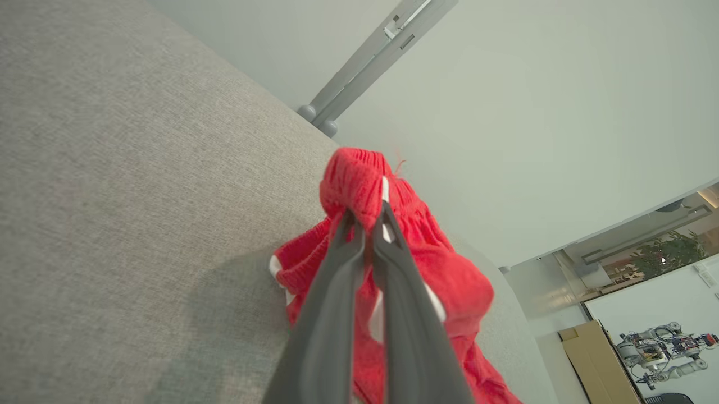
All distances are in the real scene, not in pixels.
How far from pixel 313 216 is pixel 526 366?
0.434 m

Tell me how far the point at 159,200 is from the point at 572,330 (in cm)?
276.4

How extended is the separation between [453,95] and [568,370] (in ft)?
7.662

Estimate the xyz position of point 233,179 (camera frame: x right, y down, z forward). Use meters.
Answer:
(-0.096, -0.011, 0.209)

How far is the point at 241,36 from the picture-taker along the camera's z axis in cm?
53.0

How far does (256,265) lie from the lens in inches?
7.25

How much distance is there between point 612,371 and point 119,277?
2.755 m

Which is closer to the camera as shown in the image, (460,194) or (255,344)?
(255,344)

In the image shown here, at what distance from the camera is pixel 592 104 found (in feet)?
2.108

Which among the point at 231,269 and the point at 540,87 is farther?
the point at 540,87

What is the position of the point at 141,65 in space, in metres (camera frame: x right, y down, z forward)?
(-0.169, -0.100, 0.207)

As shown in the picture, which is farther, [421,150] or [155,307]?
[421,150]

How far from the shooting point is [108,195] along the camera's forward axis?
144 millimetres

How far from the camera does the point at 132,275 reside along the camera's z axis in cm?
13.4

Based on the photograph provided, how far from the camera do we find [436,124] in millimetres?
683

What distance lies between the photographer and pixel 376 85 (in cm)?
61.5

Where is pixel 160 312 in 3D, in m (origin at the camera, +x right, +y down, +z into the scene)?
(-0.100, 0.060, 0.135)

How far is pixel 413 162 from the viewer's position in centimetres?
76.5

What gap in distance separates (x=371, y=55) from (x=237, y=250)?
514 millimetres

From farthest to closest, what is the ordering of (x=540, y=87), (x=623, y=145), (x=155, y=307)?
(x=623, y=145), (x=540, y=87), (x=155, y=307)

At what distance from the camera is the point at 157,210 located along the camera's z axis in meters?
0.158

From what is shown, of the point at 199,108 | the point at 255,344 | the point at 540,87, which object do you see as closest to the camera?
the point at 255,344

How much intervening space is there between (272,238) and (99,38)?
197 millimetres
